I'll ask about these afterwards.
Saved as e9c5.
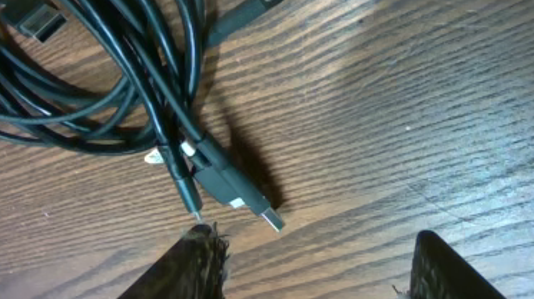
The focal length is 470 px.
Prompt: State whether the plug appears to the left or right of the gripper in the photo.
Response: Left

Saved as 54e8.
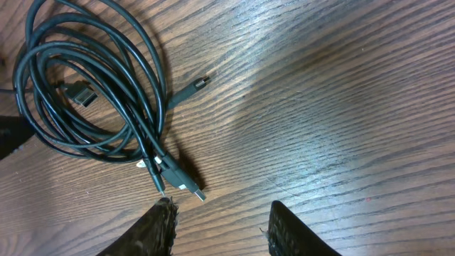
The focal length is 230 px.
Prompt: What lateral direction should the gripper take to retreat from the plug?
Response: Right

